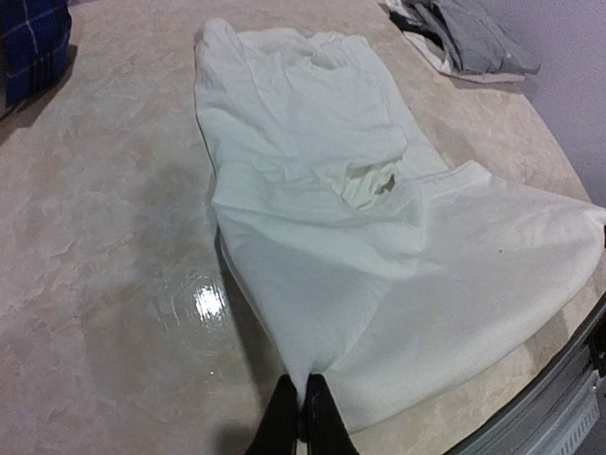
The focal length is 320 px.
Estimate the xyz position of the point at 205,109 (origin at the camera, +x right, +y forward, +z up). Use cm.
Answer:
(-9.2, 29.2, 11.0)

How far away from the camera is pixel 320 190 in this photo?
0.907ft

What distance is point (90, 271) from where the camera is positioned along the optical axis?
216 mm

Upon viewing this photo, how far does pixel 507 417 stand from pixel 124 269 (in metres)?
0.378

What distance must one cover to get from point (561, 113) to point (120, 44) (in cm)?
81.5

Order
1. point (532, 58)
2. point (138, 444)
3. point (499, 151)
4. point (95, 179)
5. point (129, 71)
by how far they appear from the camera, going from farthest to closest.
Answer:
point (532, 58) > point (499, 151) > point (129, 71) > point (95, 179) > point (138, 444)

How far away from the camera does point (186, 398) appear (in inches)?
7.70

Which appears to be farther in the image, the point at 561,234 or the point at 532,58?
the point at 532,58

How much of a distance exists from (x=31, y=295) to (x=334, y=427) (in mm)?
258

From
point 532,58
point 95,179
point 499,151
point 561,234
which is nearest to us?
point 561,234

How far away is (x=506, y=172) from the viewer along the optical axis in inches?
15.34

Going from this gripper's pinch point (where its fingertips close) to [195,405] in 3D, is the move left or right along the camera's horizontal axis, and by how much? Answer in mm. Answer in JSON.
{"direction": "left", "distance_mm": 75}

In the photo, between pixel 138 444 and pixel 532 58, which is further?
pixel 532 58

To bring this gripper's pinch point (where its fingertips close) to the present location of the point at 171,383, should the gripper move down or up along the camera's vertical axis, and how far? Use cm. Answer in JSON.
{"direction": "down", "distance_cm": 6.1}

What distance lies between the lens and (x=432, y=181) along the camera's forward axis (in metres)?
0.308

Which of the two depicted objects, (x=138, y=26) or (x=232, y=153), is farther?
(x=138, y=26)

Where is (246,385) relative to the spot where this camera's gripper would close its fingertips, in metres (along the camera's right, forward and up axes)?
(-0.039, 0.118, -0.064)

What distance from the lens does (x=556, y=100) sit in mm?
512

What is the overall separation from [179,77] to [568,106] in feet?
2.390

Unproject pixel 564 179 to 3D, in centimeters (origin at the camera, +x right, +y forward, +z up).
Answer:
(47.4, 44.0, 7.8)

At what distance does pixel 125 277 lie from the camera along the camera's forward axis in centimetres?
22.2

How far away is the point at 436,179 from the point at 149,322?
0.295 meters

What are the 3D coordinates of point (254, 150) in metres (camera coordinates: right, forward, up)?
(-0.042, 0.284, 0.066)

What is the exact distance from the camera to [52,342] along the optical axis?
18.3 cm

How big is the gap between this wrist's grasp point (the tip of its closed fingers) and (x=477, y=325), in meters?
0.128

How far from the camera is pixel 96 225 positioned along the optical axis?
0.232 m

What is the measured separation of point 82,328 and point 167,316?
7.0 centimetres
